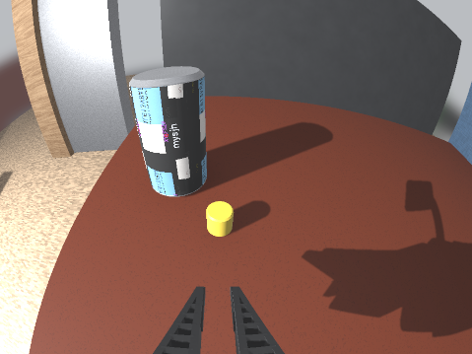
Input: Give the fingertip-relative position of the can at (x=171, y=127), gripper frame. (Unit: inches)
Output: left: 1.4 / up: 3.4 / forward: 3.1
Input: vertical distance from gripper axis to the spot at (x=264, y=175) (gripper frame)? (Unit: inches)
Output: up: 1.5
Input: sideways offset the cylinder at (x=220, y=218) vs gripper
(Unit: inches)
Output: right: 0.1
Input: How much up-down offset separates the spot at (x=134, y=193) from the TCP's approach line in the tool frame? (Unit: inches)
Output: up: 0.8
